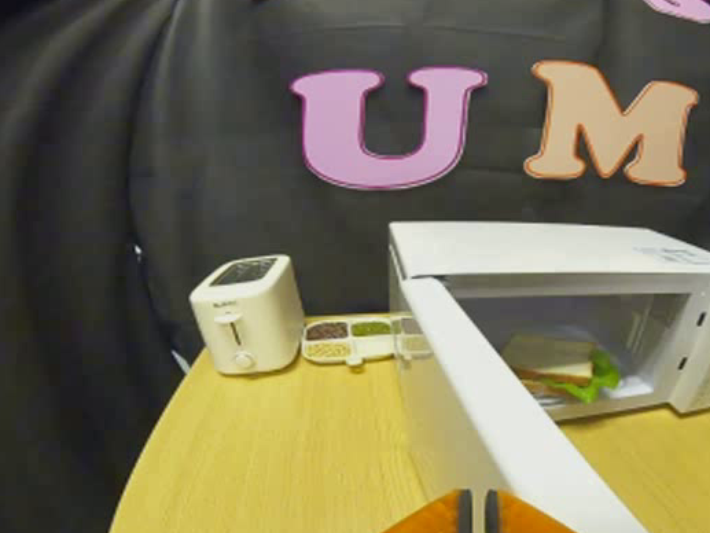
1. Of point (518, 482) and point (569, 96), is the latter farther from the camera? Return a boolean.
true
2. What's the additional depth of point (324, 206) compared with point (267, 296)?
175mm
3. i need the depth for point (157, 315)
796mm
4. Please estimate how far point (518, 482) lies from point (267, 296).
493mm
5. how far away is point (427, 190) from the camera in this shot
728mm
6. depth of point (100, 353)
643mm
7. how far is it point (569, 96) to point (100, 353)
918mm
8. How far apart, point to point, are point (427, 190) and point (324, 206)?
178mm
